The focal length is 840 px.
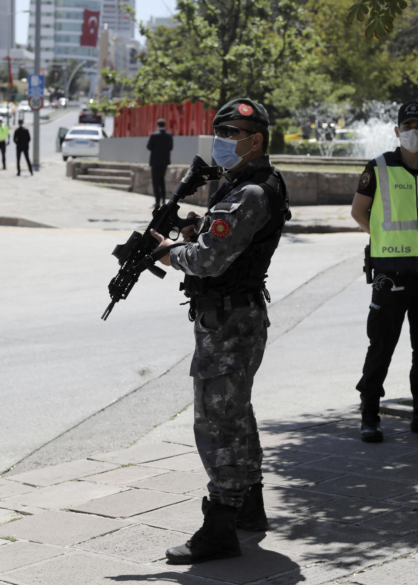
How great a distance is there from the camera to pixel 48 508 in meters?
4.08

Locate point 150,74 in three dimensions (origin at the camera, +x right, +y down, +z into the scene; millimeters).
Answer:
(-1305, -4830, 18484)

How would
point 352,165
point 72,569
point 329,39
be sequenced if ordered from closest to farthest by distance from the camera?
point 72,569
point 352,165
point 329,39

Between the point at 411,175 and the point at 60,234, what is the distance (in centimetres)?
1127

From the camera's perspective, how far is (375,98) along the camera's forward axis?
45781 mm

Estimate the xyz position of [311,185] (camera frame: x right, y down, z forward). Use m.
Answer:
(2.33, -2.44, 19.08)

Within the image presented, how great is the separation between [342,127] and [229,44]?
106 ft

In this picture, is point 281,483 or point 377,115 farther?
point 377,115

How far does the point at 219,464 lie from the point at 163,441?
76.4 inches

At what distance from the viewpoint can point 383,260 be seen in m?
4.94

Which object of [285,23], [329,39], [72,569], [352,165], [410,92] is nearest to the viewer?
[72,569]

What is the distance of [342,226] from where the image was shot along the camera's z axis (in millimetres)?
15945

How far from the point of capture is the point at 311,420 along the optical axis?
5617 millimetres

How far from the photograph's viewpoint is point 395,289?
487 centimetres

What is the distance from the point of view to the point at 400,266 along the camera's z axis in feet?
16.1

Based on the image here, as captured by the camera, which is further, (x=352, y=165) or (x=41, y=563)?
(x=352, y=165)

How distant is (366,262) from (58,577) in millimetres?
2760

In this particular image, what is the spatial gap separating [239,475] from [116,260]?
9.45 meters

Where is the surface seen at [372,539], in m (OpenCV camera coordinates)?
(0.68, 1.03, 3.47)

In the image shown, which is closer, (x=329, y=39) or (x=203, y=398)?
(x=203, y=398)

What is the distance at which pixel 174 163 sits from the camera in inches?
916

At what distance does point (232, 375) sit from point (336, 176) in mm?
16075

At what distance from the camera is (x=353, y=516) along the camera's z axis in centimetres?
377
